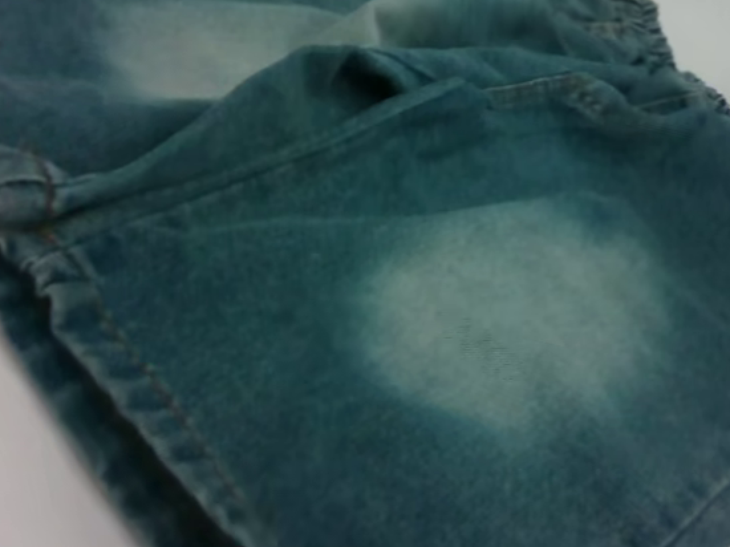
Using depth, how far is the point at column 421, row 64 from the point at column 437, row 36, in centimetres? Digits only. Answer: 7
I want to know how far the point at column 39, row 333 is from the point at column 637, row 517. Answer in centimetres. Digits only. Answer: 19
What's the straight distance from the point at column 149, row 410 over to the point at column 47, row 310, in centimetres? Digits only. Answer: 4
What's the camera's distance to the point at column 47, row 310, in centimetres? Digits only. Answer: 21
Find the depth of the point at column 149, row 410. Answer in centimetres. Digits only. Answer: 21
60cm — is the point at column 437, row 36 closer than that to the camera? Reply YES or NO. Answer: YES
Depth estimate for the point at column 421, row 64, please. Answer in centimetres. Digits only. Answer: 34
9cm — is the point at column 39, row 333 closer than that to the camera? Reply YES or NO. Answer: NO
